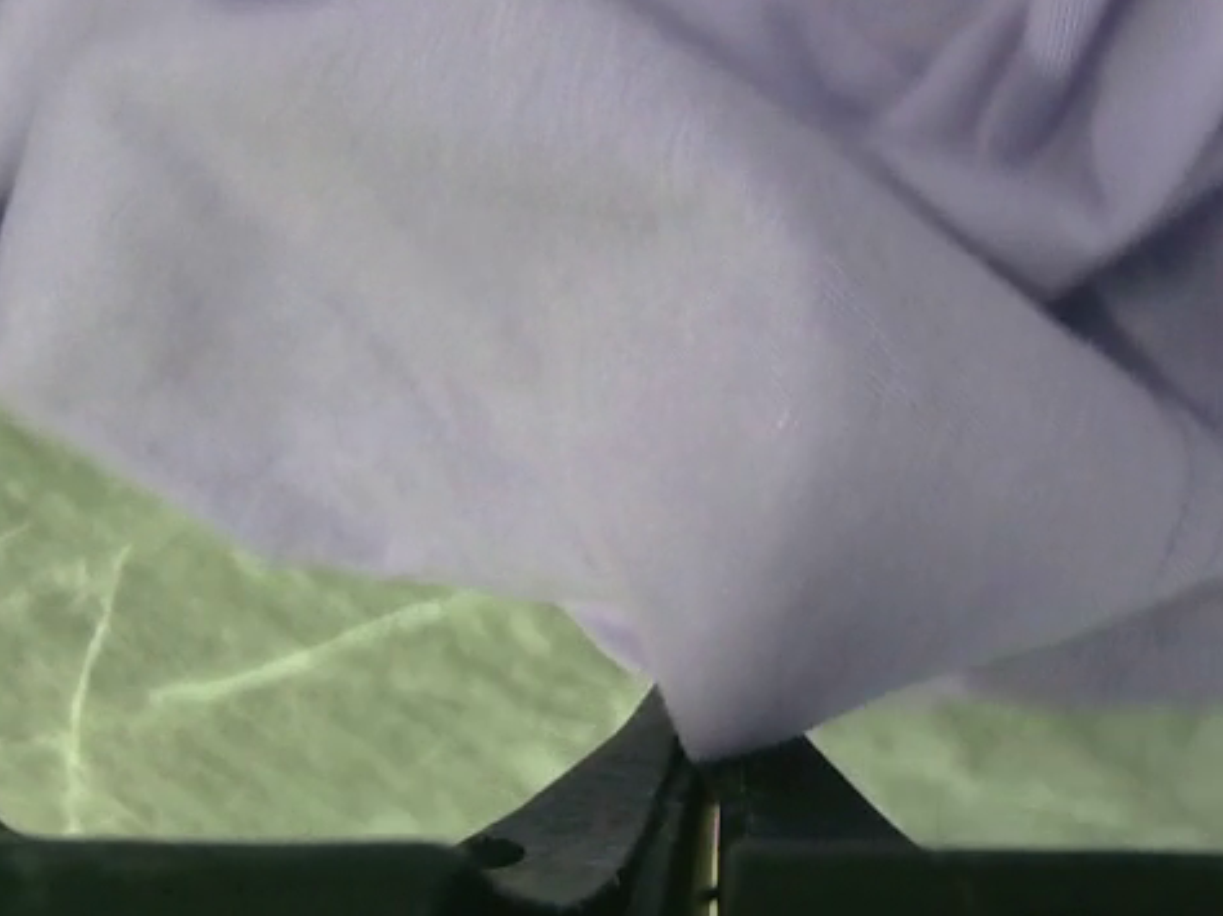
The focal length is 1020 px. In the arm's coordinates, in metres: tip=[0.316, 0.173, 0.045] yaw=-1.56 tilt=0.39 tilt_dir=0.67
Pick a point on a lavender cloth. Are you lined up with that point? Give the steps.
Lavender cloth: pixel (847, 310)
Where the gripper would land: (775, 554)
Offset right in the picture ≈ 0.016 m
Offset up in the picture ≈ 0.057 m
Picture right, in the arm's axes = (cos(yaw), sin(yaw)) = (cos(-1.56), sin(-1.56)) = (0.011, -1.000)
Picture up, in the arm's axes = (-sin(yaw), cos(yaw)) = (1.000, 0.011)
Move = offset right × picture right + offset up × picture up = 0.016 × (0.011, -1.000) + 0.057 × (1.000, 0.011) = (0.057, -0.015) m
Goal = tip + move = (0.316, 0.173) + (0.057, -0.015) = (0.373, 0.158) m
Length of the move = √(0.057² + (-0.015)²) = 0.059 m
Lined up (within 0.02 m)? 0.059 ≥ 0.02, so no
